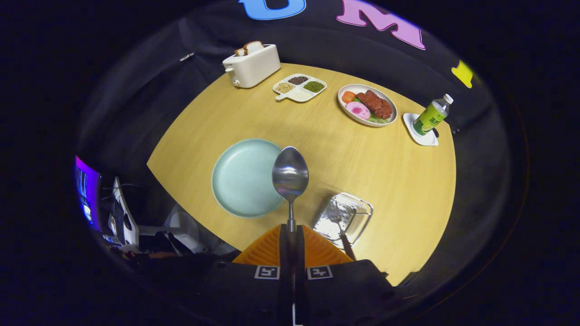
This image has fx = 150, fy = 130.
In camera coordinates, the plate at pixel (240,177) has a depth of 34.8 cm.
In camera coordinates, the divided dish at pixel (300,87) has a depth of 43.6 cm.
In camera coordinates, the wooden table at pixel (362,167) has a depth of 32.7 cm.
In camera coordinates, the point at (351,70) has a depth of 47.2 cm.
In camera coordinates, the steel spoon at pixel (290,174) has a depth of 16.7 cm.
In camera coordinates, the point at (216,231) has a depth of 31.3 cm.
